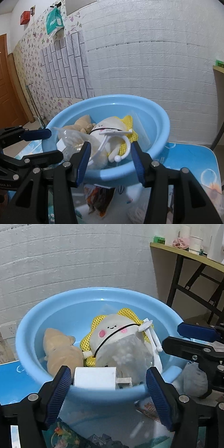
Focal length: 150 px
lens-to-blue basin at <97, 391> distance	12 cm.
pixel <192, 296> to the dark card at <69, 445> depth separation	58 cm.
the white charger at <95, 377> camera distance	13 cm.
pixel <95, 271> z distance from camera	69 cm.
